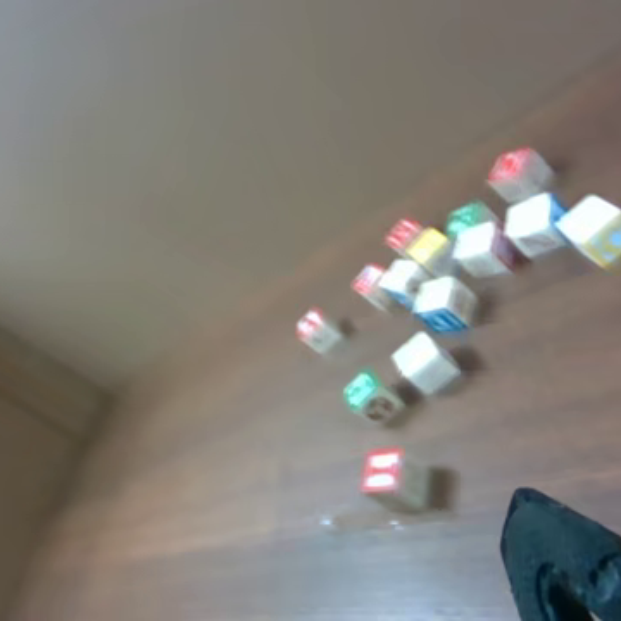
Measured left/right from the fingertips, the pale cube at (533, 232) sits 21 cm right.
For the fingertips to be even with the pale cube at (533, 232), the arm must advance 31 cm.
